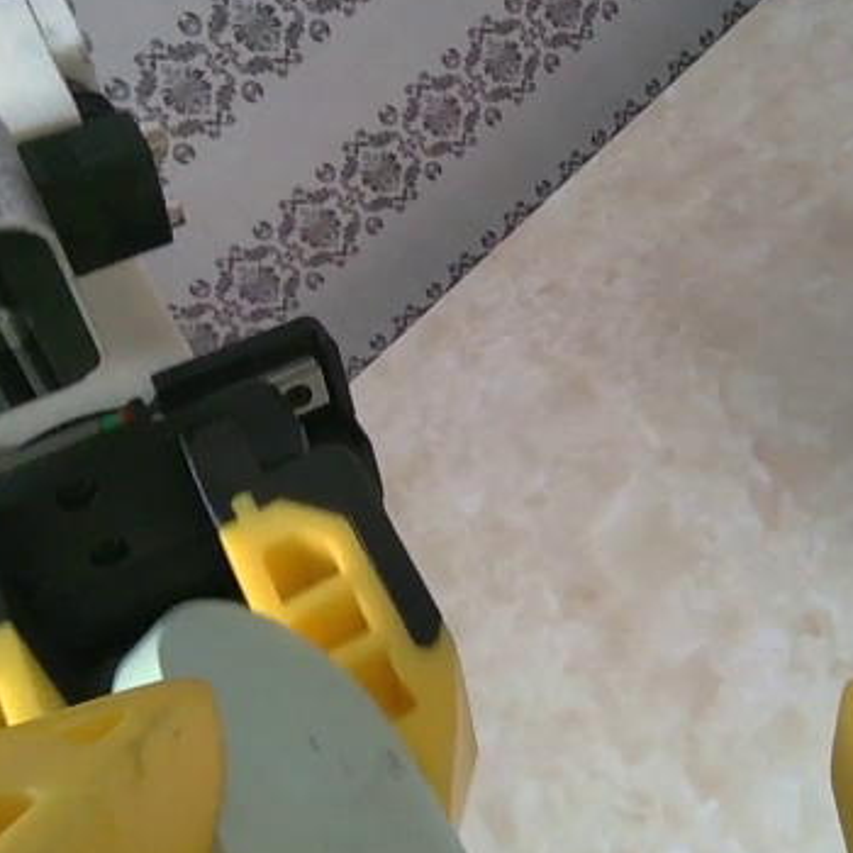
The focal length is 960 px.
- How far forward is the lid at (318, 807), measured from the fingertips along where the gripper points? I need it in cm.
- 0.6 centimeters
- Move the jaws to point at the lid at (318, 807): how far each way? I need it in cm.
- left by 2.4 centimeters, then down by 1.9 centimeters
